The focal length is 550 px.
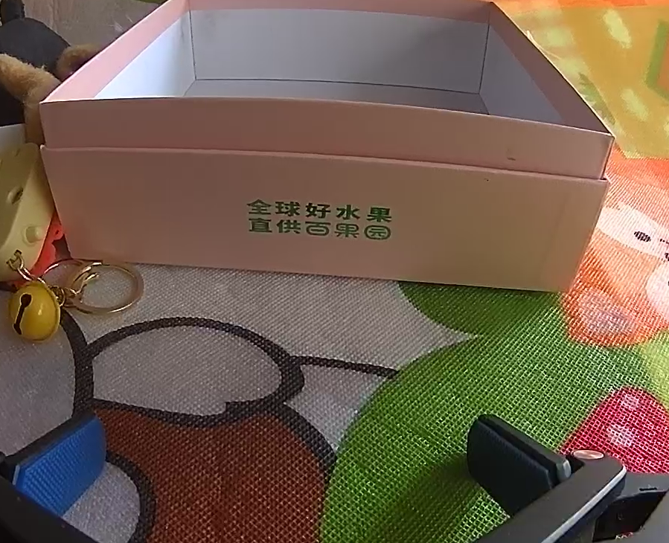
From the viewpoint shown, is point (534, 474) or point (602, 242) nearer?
point (534, 474)

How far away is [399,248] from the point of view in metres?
0.191

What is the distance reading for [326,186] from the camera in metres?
0.176

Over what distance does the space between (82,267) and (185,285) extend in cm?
4.2

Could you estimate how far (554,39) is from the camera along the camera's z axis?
366mm

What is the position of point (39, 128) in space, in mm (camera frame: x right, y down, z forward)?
(-117, -59, 194)

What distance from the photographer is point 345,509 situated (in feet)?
0.439

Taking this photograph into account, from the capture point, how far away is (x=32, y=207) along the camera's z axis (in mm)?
181

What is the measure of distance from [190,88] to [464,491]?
0.284 metres

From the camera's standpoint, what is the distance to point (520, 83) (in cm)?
25.4

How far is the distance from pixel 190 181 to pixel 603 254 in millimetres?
174

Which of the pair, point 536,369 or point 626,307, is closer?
point 536,369

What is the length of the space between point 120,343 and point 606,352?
169 mm

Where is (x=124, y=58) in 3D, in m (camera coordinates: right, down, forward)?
(-0.093, -0.098, 0.225)

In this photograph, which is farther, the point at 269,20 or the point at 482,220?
the point at 269,20

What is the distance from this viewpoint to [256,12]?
311mm

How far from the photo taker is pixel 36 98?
0.197 meters

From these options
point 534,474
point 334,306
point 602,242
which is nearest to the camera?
point 534,474

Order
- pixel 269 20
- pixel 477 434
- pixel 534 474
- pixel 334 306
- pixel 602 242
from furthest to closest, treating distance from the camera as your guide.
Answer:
pixel 269 20 > pixel 602 242 > pixel 334 306 > pixel 477 434 > pixel 534 474

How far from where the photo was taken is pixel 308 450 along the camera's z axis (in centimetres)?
14.7

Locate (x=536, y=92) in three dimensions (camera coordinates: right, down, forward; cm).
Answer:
(9.3, -8.1, 23.2)

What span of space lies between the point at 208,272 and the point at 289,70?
7.33 inches

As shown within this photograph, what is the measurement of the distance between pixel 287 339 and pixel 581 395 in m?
0.099
